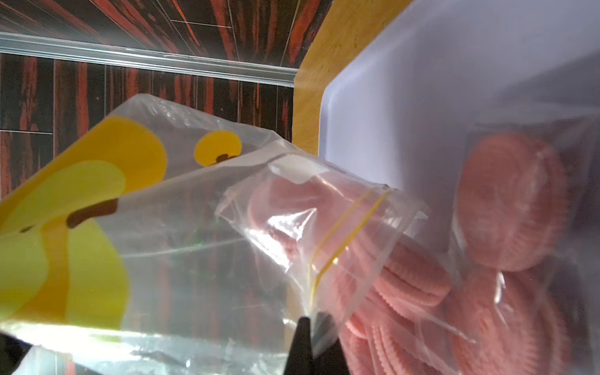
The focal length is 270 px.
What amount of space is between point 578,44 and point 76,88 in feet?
3.091

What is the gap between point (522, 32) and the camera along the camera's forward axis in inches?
3.78

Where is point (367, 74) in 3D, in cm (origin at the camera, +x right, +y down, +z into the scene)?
(6.2, -9.5, 23.3)

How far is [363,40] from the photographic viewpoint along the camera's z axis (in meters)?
0.255

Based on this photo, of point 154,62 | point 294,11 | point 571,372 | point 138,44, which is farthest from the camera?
point 154,62

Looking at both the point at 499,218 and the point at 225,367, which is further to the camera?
the point at 225,367

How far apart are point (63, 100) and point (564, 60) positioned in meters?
0.955

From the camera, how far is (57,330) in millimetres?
117

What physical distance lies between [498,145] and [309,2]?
1.428ft

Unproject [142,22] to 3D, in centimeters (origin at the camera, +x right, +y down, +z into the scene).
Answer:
(-30.7, -30.1, 51.7)

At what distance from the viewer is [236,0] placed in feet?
1.404

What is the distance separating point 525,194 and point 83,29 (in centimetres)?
79.1

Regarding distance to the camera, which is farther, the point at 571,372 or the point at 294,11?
the point at 294,11

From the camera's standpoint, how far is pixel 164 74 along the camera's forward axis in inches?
29.12

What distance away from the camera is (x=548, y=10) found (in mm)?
87

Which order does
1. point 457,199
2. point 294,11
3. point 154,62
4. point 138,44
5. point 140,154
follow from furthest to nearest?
point 154,62 → point 138,44 → point 294,11 → point 140,154 → point 457,199

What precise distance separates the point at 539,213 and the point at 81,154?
19.2cm

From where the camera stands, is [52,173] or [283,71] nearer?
[52,173]

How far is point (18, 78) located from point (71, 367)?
0.729 metres

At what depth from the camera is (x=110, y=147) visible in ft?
0.450

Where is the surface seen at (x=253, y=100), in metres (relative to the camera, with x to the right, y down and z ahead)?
(-0.136, -0.243, 0.787)

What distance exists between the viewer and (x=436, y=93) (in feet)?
0.470

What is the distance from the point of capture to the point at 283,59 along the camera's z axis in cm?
69.2
